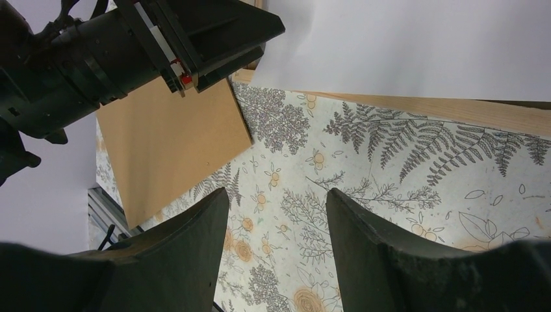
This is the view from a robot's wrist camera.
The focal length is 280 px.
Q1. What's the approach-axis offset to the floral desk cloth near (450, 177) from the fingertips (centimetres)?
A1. 4.0

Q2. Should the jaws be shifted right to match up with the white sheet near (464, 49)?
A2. yes

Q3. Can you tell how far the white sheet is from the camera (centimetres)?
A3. 19.1

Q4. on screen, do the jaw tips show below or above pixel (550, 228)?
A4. above

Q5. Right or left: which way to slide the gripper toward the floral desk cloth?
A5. right

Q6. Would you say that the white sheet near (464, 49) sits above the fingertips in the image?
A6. yes

